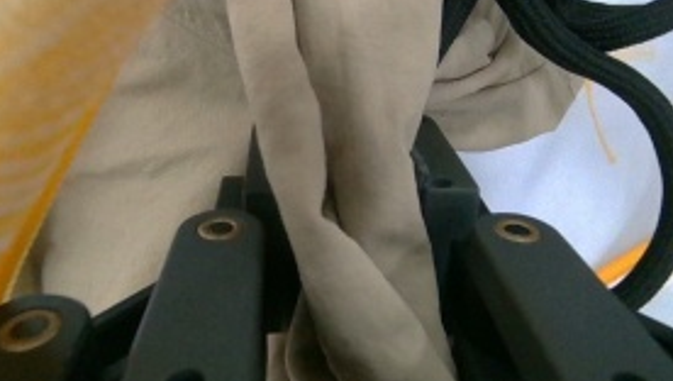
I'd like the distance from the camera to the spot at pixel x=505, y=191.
191 mm
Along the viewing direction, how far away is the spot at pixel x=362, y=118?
79 mm
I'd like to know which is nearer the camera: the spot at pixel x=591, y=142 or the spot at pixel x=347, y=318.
the spot at pixel x=347, y=318
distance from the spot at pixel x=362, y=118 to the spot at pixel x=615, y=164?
158 mm
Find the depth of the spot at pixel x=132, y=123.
126 mm
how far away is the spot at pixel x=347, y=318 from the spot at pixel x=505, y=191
137 mm
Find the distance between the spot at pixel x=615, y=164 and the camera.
202 mm
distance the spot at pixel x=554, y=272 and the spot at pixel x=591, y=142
150 mm
